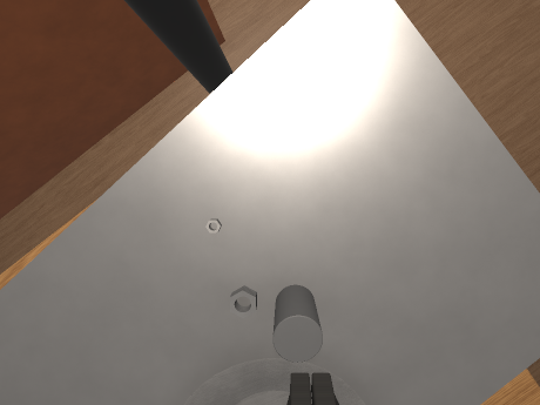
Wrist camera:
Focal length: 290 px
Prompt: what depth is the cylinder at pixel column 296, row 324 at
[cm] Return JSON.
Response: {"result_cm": 23.3}

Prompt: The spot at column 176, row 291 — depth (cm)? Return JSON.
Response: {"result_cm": 30.8}

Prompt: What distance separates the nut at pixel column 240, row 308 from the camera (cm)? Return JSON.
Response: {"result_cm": 30.0}

